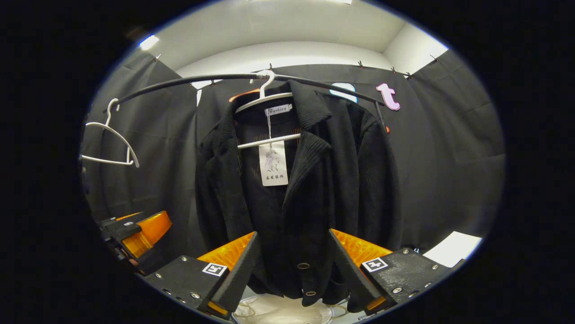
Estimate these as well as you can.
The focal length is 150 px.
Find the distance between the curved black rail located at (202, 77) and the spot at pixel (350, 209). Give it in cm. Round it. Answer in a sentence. The distance separating the curved black rail located at (202, 77) and the spot at pixel (350, 209) is roughly 41 cm.
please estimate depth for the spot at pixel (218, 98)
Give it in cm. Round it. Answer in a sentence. The depth of the spot at pixel (218, 98) is 102 cm.
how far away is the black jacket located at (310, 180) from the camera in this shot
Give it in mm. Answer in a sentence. Along the camera's viewing axis, the black jacket located at (310, 180) is 196 mm out.
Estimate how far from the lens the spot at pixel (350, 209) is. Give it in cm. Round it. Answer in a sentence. Relative to the camera, the spot at pixel (350, 209) sits at a depth of 18 cm.
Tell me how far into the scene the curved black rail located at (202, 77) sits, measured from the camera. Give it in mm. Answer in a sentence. Looking through the camera, the curved black rail located at (202, 77) is about 222 mm away.
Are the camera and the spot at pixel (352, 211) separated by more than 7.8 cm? yes
